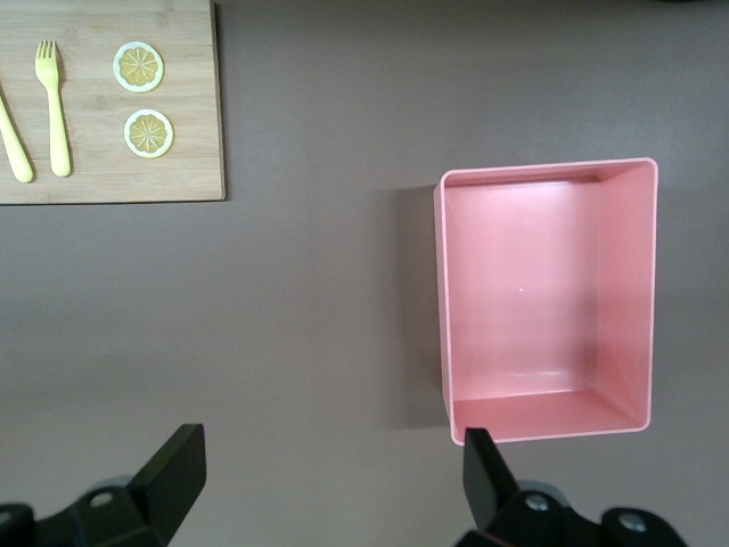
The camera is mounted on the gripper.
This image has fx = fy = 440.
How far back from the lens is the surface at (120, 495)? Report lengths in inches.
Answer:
4.2 in.
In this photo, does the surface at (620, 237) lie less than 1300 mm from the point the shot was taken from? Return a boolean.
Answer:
True
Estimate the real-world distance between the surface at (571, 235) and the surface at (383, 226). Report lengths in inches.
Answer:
9.9 in.
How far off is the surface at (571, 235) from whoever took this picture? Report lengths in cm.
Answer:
58.8 cm.
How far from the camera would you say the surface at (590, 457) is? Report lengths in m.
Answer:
0.638 m.
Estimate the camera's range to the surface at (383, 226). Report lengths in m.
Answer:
0.583 m.
